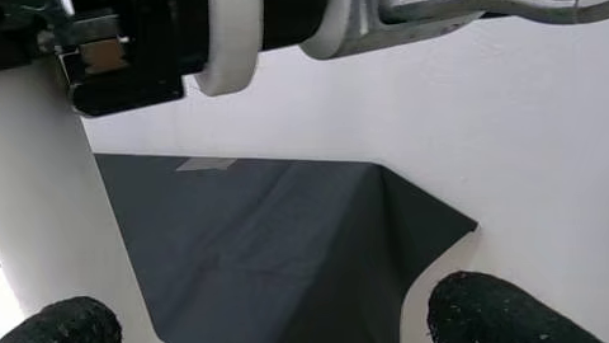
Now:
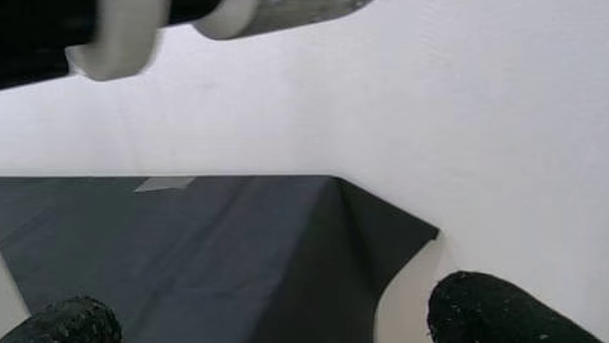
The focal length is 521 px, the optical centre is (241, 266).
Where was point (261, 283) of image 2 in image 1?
[304, 264]
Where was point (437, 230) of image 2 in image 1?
[475, 223]
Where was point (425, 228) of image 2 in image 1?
[464, 220]
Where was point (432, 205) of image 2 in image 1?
[472, 197]
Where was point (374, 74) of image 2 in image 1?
[423, 64]
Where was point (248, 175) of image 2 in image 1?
[288, 160]
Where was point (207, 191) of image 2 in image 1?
[248, 173]
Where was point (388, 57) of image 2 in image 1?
[439, 48]
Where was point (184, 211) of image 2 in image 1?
[226, 191]
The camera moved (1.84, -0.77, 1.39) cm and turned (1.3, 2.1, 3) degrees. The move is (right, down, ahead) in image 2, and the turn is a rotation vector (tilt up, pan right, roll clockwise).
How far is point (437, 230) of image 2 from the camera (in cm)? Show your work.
Match in image 1: (475, 223)
Lens distortion: small
Without the rotation = (475, 223) rotated by (-1.3, -2.1, -3) degrees = (450, 224)
Disparity in x = 450 − 437 = 13 px
Pixels from centre = 450 − 241 = 209 px
Depth = (focal length × move right − pixels from centre × move ahead) / disparity = (521 × 1.84 − 209 × 1.39) / 13 = (958.64 − 290.51) / 13 = 668.13 / 13 = 51.4 cm
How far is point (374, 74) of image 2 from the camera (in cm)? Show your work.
Match in image 1: (423, 64)
Lens distortion: small
Without the rotation = (423, 64) rotated by (-1.3, -2.1, -3) degrees = (390, 71)
Disparity in x = 390 − 374 = 16 px
Pixels from centre = 390 − 241 = 149 px
Depth = (focal length × move right − pixels from centre × move ahead) / disparity = (521 × 1.84 − 149 × 1.39) / 16 = (958.64 − 207.11) / 16 = 751.53 / 16 = 47.0 cm
